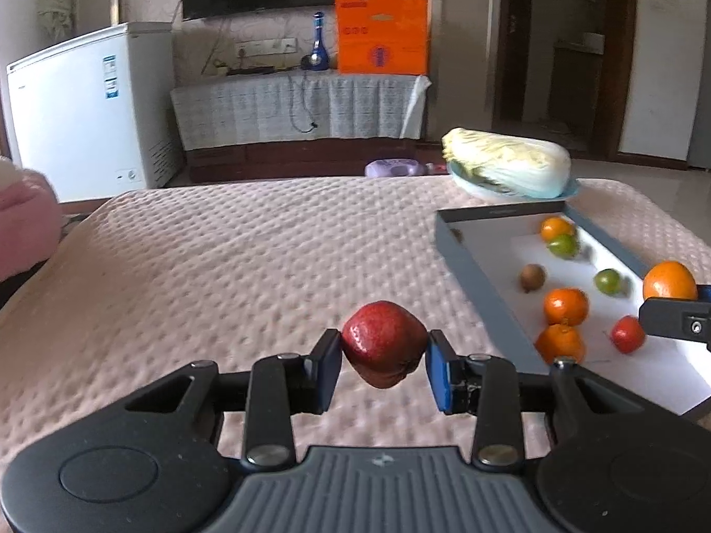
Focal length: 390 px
Pushing the red apple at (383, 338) to the shallow grey-walled white tray at (485, 246) moves it, in depth from the camera, farther
Answer: to be horizontally centred in the photo, the shallow grey-walled white tray at (485, 246) moves left.
The way the red apple must go, vertically in the frame, to land at the shallow grey-walled white tray at (485, 246) is up.
